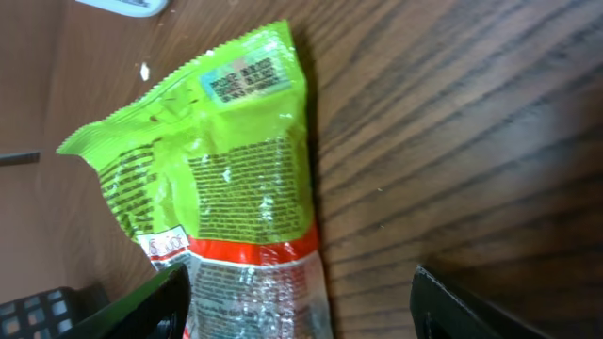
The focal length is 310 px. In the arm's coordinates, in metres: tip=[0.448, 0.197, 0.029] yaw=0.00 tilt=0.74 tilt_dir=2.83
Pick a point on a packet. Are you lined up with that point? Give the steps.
Packet: at (195, 154)
Going straight down, the gripper lands at: (361, 239)
Offset right in the picture ≈ -0.068 m
Offset up in the picture ≈ 0.030 m
Picture right, in the arm's axes = (cos(yaw), sin(yaw)) = (cos(0.00), sin(0.00)) = (1.000, 0.000)
Picture up, in the arm's axes = (-sin(yaw), cos(yaw)) = (0.000, 1.000)
Move = offset right · picture right + offset up · picture up = -0.068 · (1.000, 0.000) + 0.030 · (0.000, 1.000) = (-0.068, 0.030) m
Goal = tip + move = (0.448, 0.197) + (-0.068, 0.030) = (0.380, 0.227) m
Length of the move = √((-0.068)² + 0.030²) = 0.074 m
Lined up (within 0.02 m)? 0.074 ≥ 0.02, so no
